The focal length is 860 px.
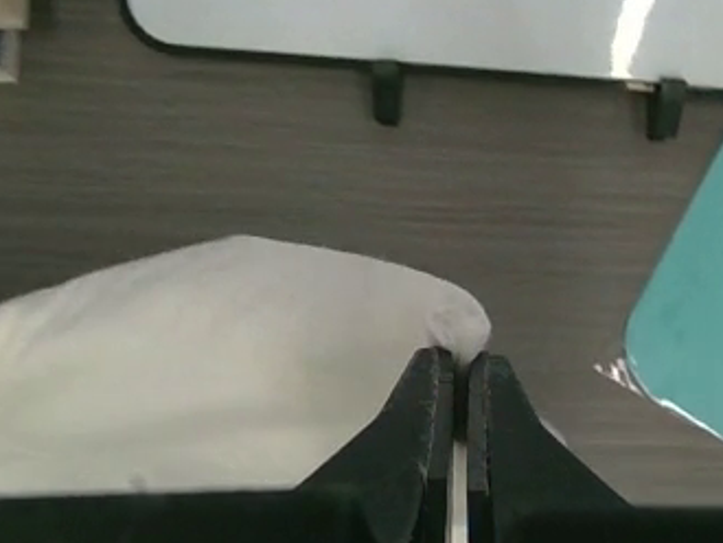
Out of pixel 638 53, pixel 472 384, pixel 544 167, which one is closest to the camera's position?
pixel 472 384

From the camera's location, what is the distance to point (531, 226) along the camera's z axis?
44.3 centimetres

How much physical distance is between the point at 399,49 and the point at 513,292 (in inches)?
5.34

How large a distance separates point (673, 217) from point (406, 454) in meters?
0.382

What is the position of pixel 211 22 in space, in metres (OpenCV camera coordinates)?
(-0.072, -0.122, 0.434)

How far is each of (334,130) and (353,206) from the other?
0.042 meters

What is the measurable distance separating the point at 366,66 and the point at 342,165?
52 millimetres

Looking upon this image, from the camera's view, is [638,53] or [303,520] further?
[638,53]

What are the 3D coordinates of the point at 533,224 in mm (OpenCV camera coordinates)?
(90, -25, 443)

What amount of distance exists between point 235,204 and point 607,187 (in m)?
0.194

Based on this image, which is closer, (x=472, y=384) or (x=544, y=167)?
(x=472, y=384)

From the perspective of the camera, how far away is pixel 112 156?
46.0cm

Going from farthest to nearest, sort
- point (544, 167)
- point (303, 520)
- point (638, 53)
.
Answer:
point (544, 167)
point (638, 53)
point (303, 520)

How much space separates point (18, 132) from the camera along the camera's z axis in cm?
46.4

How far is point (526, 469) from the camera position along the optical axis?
8.9 centimetres

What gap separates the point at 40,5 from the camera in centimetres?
47.3

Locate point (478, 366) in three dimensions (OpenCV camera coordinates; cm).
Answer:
(1.8, 1.5, 13.3)

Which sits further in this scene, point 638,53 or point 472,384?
point 638,53

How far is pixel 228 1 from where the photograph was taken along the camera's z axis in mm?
428

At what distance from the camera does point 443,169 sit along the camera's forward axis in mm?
449

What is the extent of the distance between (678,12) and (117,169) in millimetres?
293

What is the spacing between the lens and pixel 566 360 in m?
0.433

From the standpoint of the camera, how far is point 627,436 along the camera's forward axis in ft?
1.396
